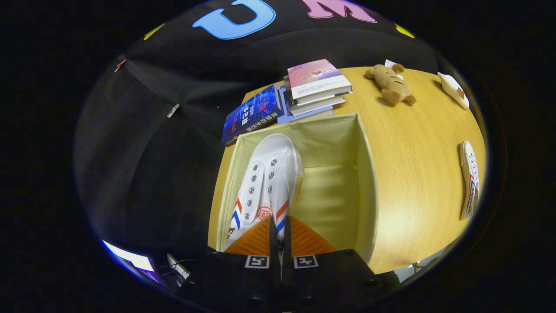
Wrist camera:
(1) What's the z-distance of the point at <312, 156> from the camera? (in inches)
Solution: 11.0 in
(2) From the camera's point of view, is the point at <199, 128> or the point at <362, 134> farther away?
Solution: the point at <199, 128>
(3) Checking: how far is the point at <234, 87> from the point at <308, 113>? (in inches)
Solution: 22.5 in
(4) Is the point at <170, 94> or is the point at <271, 91> the farther one from the camera?
Solution: the point at <170, 94>
(5) Work out how far the point at <308, 113> is from the camera's viewpoint. (in inches)
Solution: 14.8 in
